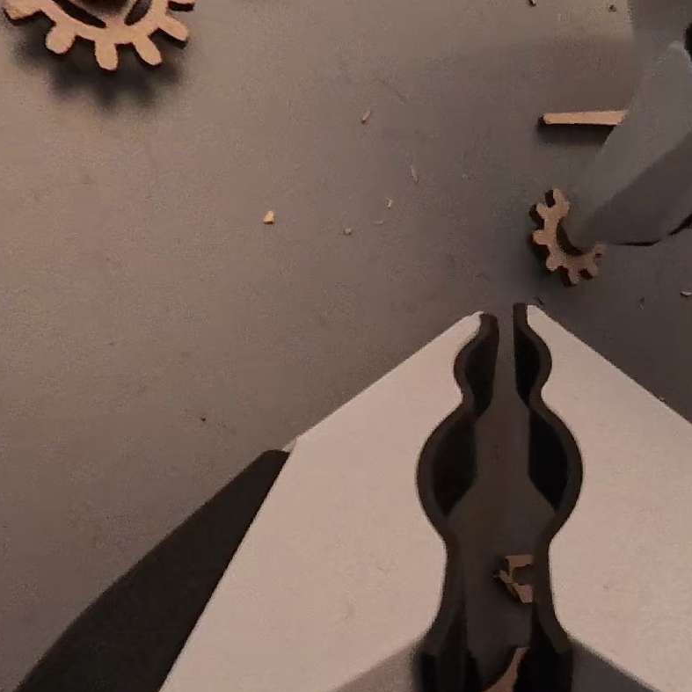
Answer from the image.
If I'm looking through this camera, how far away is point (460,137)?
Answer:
Roughly 163 mm from the viewpoint.
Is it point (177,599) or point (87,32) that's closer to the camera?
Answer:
Point (177,599) is closer.
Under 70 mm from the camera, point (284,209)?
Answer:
Nope
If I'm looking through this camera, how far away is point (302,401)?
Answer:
Roughly 143 mm from the viewpoint.
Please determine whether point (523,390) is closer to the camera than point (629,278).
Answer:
Yep
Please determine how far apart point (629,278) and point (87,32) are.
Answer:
About 126 mm.
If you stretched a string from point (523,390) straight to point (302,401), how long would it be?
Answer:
Just about 44 mm.
